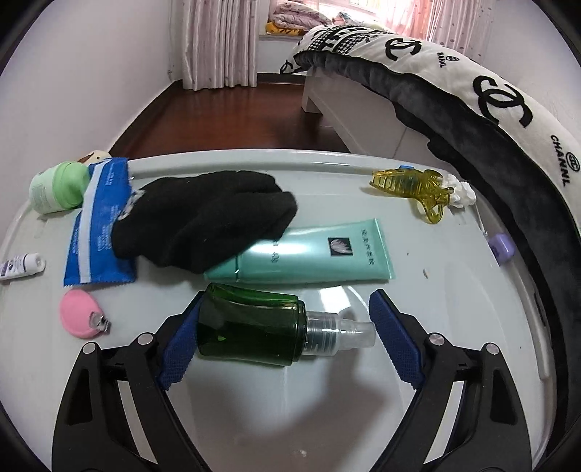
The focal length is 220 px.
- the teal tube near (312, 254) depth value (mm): 119
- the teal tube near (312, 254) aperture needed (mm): 31
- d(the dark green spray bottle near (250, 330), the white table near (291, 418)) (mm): 54
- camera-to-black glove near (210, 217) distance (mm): 104
